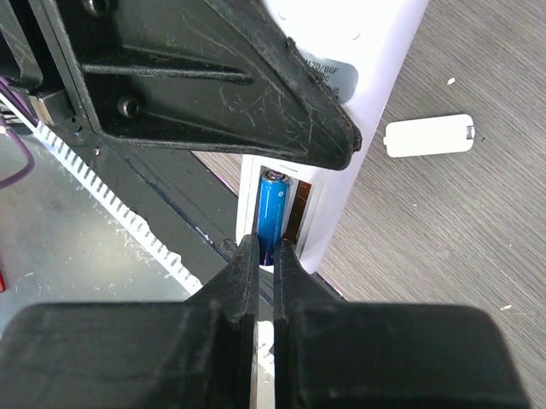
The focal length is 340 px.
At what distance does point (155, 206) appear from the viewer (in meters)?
0.356

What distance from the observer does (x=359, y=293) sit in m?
0.307

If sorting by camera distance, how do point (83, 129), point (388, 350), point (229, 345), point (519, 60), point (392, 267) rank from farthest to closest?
point (83, 129) → point (392, 267) → point (519, 60) → point (229, 345) → point (388, 350)

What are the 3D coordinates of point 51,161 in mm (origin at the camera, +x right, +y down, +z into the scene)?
(-264, -51, 392)

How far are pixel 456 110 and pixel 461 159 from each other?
3.7 centimetres

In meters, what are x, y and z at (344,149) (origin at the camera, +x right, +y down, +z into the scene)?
(0.019, -0.015, 0.092)

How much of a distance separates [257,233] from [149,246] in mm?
270

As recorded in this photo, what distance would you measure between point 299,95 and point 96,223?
1.240ft

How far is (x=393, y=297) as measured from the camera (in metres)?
0.297

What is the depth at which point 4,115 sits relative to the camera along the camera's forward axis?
0.398 metres

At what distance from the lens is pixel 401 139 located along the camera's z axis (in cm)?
26.0

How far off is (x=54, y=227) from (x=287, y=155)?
0.429m

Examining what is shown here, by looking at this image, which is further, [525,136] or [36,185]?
[36,185]

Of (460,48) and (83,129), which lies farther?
(83,129)

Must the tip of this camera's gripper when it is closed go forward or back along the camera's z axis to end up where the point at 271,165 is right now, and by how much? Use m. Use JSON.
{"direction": "back", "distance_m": 0.032}

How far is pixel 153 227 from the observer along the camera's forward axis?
36.4 cm

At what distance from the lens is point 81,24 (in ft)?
0.289

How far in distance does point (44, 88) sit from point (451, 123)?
246mm

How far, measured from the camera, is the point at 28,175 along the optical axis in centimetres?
41.1

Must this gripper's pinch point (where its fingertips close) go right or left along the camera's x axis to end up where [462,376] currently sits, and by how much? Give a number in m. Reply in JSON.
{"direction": "right", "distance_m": 0.020}

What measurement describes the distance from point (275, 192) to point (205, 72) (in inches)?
1.95

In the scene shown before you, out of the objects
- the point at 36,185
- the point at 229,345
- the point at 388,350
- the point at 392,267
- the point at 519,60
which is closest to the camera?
the point at 388,350

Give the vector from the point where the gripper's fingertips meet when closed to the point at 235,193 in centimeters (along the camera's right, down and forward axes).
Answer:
(-3.6, -2.8, 17.7)

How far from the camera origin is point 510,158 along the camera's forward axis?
0.241 metres

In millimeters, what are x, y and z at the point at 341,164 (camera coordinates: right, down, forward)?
(19, -11, 95)

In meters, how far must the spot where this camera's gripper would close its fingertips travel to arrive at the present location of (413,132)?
0.168

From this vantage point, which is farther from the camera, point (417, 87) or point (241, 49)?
point (417, 87)
